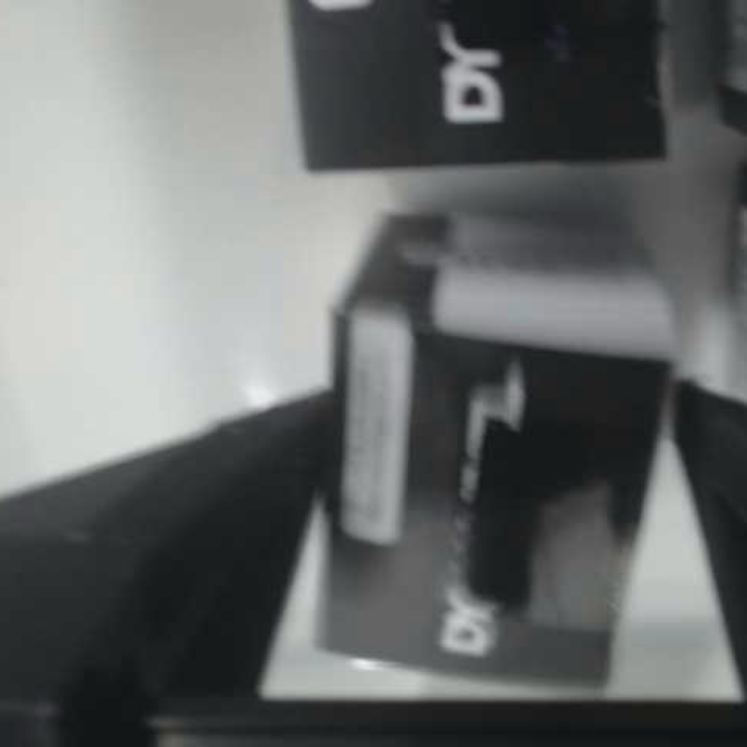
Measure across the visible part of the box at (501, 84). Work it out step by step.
Physical span: about 4.5 cm
Opposite edges: (299, 84), (659, 84)
Span in pixels = 659 - 299 = 360 px
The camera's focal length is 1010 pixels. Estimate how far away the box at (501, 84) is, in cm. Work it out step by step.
Distance = focal length * physical span / span in pixels = 1010 * 4.5 / 360 = 12.6 cm
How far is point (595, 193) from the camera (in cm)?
18.3
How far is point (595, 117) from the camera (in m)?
0.126
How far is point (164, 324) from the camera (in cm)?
19.7
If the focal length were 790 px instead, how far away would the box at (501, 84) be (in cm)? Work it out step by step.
Distance = focal length * physical span / span in pixels = 790 * 4.5 / 360 = 9.9 cm
